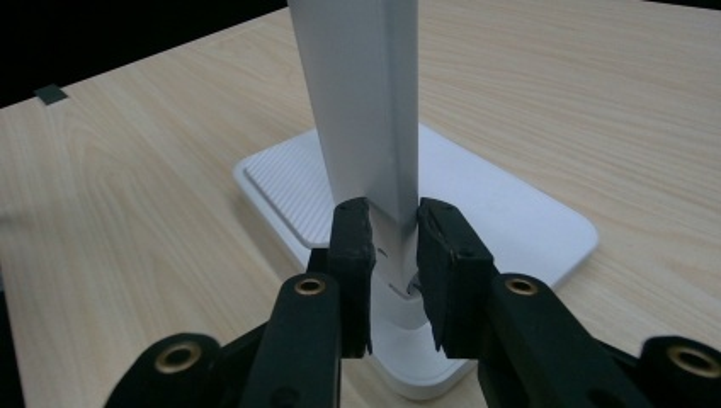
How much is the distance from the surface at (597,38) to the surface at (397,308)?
My estimate is 0.352m.

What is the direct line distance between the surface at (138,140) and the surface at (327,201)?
My estimate is 0.191m.

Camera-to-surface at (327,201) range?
The depth is 0.202m.

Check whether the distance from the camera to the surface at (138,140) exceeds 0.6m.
No

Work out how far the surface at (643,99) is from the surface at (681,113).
Straight line: 0.025m.

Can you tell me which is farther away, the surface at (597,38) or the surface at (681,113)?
Probably the surface at (597,38).

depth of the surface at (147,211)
It's roughly 0.231m from the lens.

